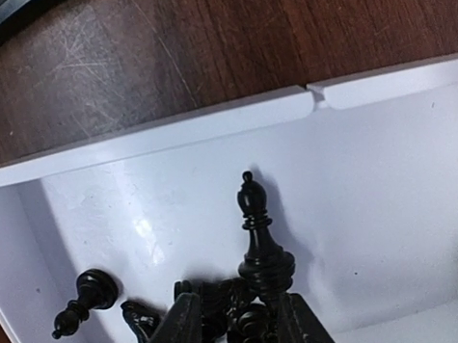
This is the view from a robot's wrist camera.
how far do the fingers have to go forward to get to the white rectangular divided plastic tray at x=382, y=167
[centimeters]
2.8
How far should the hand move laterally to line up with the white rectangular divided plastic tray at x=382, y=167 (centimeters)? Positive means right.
+4.9
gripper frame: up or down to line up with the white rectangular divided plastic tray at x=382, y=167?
up
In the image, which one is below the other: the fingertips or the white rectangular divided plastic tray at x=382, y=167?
the fingertips
